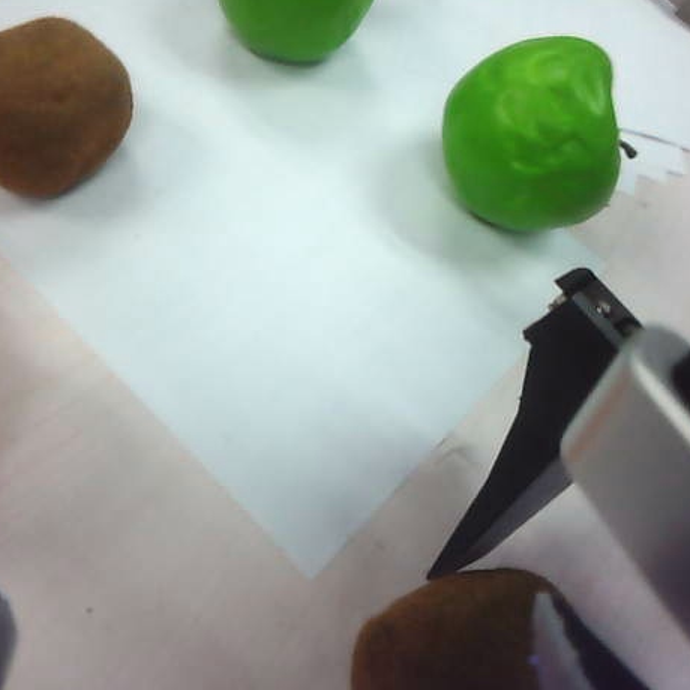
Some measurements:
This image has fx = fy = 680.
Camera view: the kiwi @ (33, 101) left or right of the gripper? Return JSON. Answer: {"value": "left"}
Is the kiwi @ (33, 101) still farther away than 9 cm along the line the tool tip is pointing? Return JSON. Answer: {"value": true}
